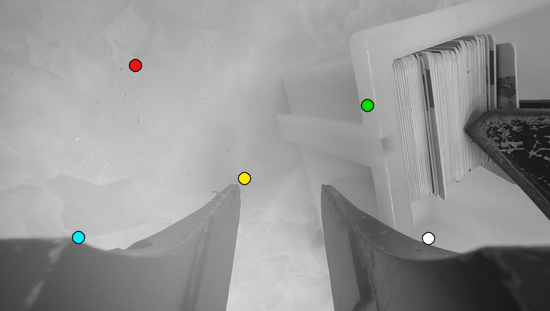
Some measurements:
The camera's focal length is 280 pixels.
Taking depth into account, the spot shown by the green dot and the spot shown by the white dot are 19.6cm apart.
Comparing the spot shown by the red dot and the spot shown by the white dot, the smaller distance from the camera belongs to the spot shown by the red dot.
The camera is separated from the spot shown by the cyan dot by 12.6cm.
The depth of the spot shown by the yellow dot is 15.4cm.
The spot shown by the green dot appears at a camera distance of 8.6cm.
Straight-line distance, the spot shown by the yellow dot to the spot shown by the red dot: 7.6cm.
